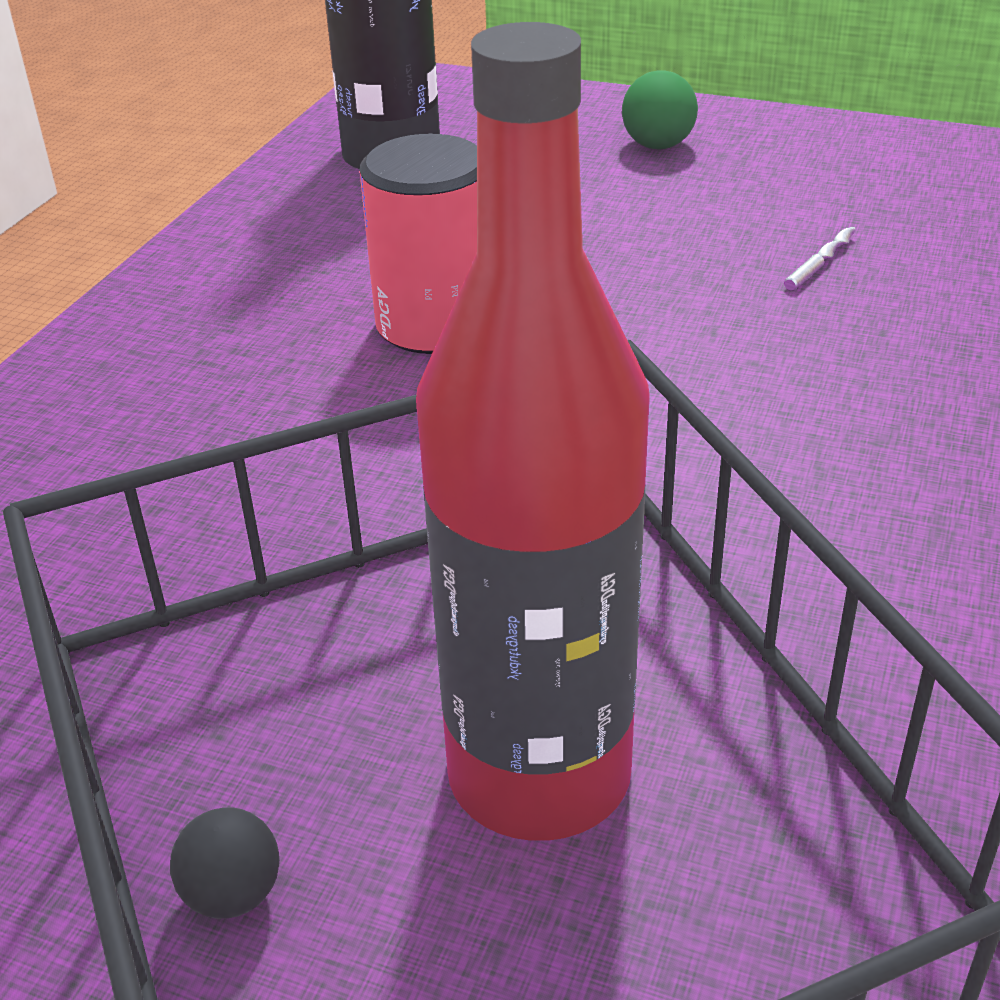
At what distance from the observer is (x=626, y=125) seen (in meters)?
0.996

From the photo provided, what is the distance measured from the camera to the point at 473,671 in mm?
473

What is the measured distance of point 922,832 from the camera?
0.510 metres

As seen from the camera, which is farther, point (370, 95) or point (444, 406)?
point (370, 95)

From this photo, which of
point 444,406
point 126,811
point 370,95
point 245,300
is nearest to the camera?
point 444,406

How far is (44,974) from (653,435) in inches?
15.97

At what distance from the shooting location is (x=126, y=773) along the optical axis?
1.820 feet

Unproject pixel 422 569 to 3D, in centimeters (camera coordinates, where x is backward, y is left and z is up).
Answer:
(-64.8, 3.8, -3.4)

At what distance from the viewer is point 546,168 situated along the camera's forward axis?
14.61 inches

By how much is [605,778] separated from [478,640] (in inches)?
3.61

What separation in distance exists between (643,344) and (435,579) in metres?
0.370

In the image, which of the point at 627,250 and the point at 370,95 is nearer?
the point at 627,250

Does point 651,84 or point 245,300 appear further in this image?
point 651,84

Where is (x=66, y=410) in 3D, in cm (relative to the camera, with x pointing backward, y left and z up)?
(-76.4, 24.8, 5.1)

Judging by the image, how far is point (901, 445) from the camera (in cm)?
71.4

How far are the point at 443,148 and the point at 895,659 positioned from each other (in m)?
0.383

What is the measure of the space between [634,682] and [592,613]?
64 mm

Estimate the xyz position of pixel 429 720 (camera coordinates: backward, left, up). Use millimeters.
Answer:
(-572, 30, -95)

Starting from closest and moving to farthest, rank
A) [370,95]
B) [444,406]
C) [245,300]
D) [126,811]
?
[444,406]
[126,811]
[245,300]
[370,95]

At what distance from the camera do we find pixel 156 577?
604 millimetres

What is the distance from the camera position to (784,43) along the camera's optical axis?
1342 mm

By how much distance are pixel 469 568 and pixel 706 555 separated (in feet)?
0.773

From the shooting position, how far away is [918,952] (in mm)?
382
